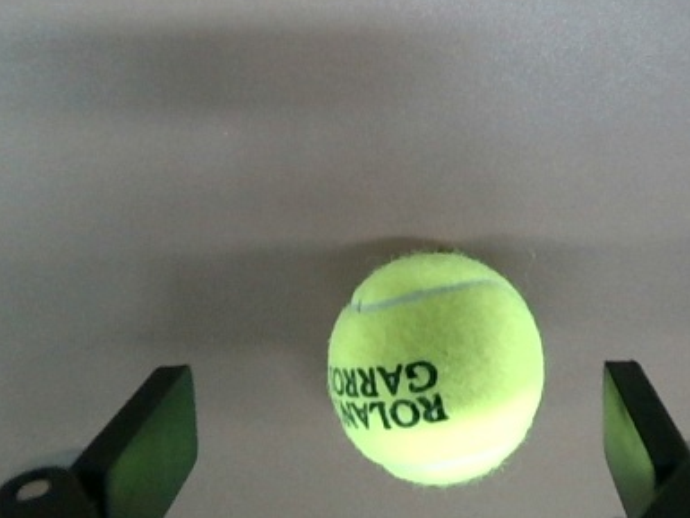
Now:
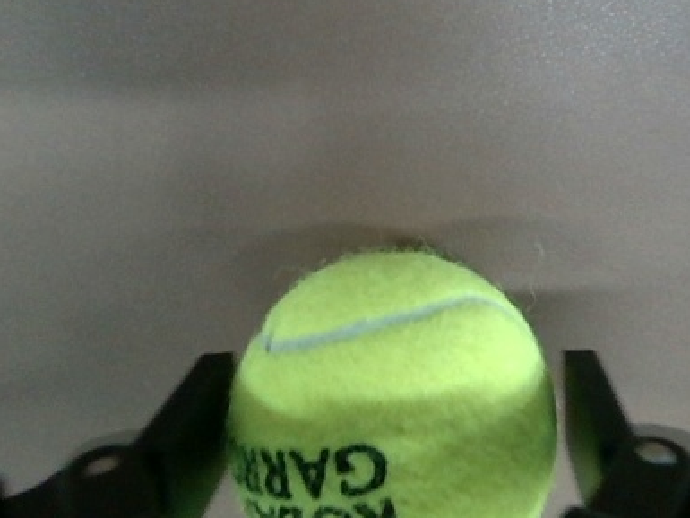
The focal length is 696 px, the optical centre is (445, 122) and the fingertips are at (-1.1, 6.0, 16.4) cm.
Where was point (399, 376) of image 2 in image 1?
[444, 321]
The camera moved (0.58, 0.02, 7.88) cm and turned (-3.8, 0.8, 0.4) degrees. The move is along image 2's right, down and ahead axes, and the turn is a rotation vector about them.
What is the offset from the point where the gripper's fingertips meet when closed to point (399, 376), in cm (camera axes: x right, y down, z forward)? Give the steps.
In image 1: (444, 321)
Lens distortion: small
Without the rotation = (444, 321) rotated by (3.8, -0.8, -0.4) degrees = (436, 272)
Disparity in y = 272 - 376 = -104 px
Pixels from centre = 272 - 122 = 150 px
Depth = (focal length · move down - pixels from centre · move ahead) / disparity = (696 · 0.02 - 150 · 7.88) / (-104) = (13.92 - 1182) / (-104) = -1168.08 / (-104) = 11.2 cm
Right of the camera = (x - centre x) · depth / focal length = (399 - 445) · 11.2 / 696 = -0.7 cm
Down from the camera = (y - centre y) · depth / focal length = (376 - 122) · 11.2 / 696 = 4.1 cm
From the fingertips = (right, down, depth) - fingertips = (-0.7, 4.1, 11.2) - (-1.1, 6.0, 16.4) = (0.4, -1.9, -5.2) cm
Would closing now pinch that exact spot? no
